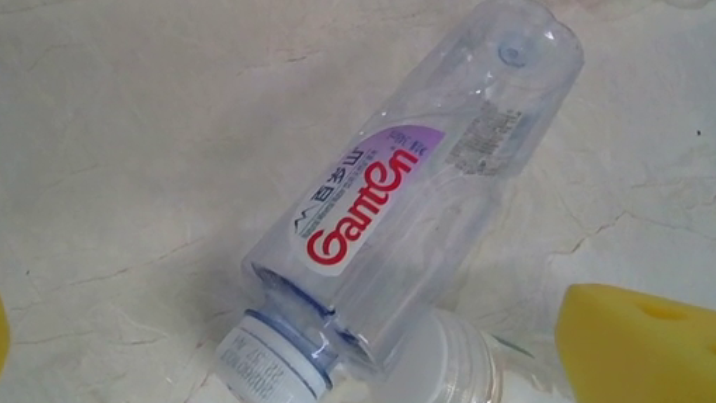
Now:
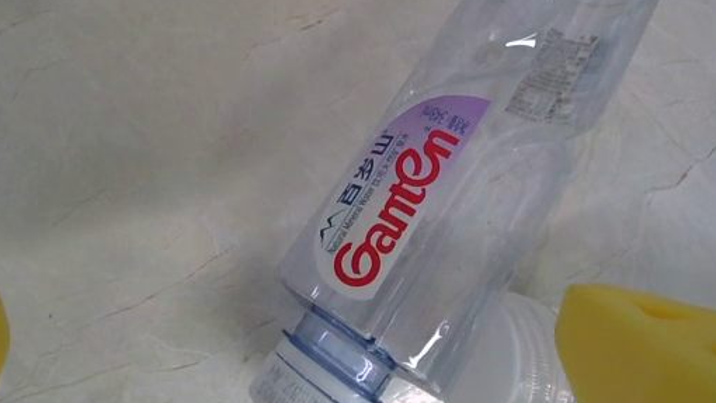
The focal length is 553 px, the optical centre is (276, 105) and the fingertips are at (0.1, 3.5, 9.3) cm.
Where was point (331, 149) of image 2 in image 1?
[298, 167]
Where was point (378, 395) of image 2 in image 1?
[327, 371]
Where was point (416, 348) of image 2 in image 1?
[369, 327]
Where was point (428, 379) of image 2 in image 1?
[375, 360]
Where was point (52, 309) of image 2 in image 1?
[30, 267]
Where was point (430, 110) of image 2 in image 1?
[395, 134]
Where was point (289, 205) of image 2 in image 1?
[257, 208]
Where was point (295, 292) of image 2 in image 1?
[267, 271]
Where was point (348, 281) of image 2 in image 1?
[319, 260]
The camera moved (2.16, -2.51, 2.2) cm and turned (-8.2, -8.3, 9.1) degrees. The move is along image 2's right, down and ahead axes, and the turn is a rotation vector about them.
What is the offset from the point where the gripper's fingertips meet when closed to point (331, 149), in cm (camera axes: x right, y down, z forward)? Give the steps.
Same point in image 1: (298, 167)
Lens distortion: small
Corrected for the turn = (298, 167) rotated by (8.2, 8.3, -9.1) degrees = (382, 77)
Shift in y = 77 − 149 = -72 px
Pixels from centre = 77 − 105 = -28 px
Depth = (focal length × move down − pixels from centre × move ahead) / shift = (553 × (-2.51) − (-28) × 2.2) / (-72) = (-1388.03 − (-61.6)) / (-72) = -1326.43 / (-72) = 18.4 cm
Right of the camera = (x − centre x) × depth / focal length = (331 − 276) × 18.4 / 553 = 1.8 cm
Down from the camera = (y − centre y) × depth / focal length = (149 − 105) × 18.4 / 553 = 1.5 cm
From the fingertips = (right, down, depth) − fingertips = (1.8, 1.5, 18.4) − (0.1, 3.5, 9.3) = (1.7, -2.0, 9.1) cm
If I closed now, would that point be between the fingertips? no
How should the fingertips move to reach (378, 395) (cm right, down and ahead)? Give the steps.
Same point in image 1: (327, 371)
Lens distortion: small
Corrected for the turn = (327, 371) rotated by (8.2, 8.3, -9.1) degrees = (439, 268)
Shift in y = 268 − 395 = -127 px
Pixels from centre = 268 − 105 = 163 px
Depth = (focal length × move down − pixels from centre × move ahead) / shift = (553 × (-2.51) − 163 × 2.2) / (-127) = (-1388.03 − 358.6) / (-127) = -1746.63 / (-127) = 13.8 cm
Right of the camera = (x − centre x) × depth / focal length = (378 − 276) × 13.8 / 553 = 2.5 cm
Down from the camera = (y − centre y) × depth / focal length = (395 − 105) × 13.8 / 553 = 7.2 cm
From the fingertips = (right, down, depth) − fingertips = (2.5, 7.2, 13.8) − (0.1, 3.5, 9.3) = (2.4, 3.7, 4.5) cm
If I closed now, would that point be between the fingertips? no
